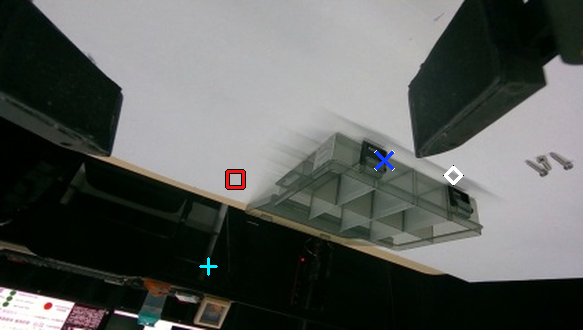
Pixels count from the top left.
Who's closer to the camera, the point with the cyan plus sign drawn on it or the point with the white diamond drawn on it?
The point with the white diamond drawn on it.

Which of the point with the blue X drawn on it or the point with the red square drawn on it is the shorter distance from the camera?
The point with the blue X drawn on it.

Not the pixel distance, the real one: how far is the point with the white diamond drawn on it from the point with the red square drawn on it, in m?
0.270 m.

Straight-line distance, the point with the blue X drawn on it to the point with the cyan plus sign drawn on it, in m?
1.644 m.

